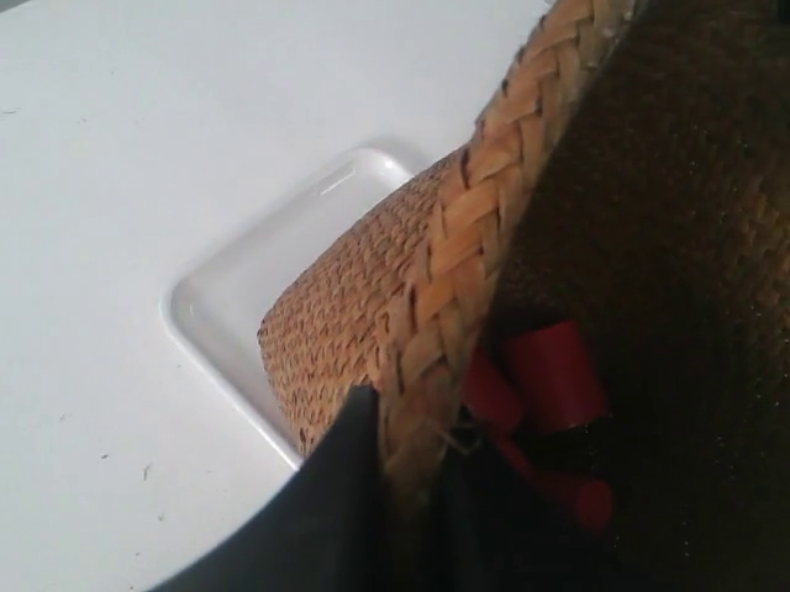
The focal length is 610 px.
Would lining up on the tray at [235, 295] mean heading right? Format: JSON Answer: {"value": false}
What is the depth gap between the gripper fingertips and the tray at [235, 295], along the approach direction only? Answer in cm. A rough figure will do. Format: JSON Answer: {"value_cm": 23}
